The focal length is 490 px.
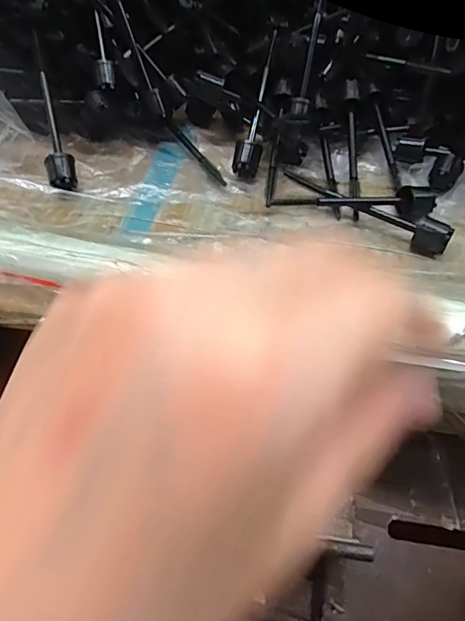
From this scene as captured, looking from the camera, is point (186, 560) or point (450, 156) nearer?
point (186, 560)

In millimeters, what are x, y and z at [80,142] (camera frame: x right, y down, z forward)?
(-90, -99, 286)

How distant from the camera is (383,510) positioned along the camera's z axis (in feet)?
0.784

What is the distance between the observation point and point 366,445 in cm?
11.4

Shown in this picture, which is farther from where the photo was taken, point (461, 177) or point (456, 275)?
point (461, 177)

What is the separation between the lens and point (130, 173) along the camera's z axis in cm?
26.8

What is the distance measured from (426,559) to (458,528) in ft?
0.071

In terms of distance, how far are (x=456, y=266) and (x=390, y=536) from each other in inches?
5.24

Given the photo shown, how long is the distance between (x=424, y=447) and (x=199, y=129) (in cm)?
22.2

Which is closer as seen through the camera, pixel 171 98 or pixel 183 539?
pixel 183 539

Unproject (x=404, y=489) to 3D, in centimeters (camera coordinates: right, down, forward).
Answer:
(8.6, 8.9, 24.2)

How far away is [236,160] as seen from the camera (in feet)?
0.864

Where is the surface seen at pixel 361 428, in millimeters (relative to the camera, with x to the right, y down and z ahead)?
(30, 28, 114)

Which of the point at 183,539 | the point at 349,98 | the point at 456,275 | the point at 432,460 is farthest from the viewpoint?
the point at 349,98

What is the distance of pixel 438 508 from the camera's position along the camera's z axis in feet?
0.780

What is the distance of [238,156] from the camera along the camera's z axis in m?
0.263

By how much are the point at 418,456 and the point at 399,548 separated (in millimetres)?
45

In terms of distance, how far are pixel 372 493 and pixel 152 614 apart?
192mm

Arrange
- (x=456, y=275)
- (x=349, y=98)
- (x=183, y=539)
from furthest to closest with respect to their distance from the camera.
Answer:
(x=349, y=98), (x=456, y=275), (x=183, y=539)

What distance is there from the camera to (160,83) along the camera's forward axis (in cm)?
27.9

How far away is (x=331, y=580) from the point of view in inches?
9.00

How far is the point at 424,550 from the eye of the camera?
0.768 ft
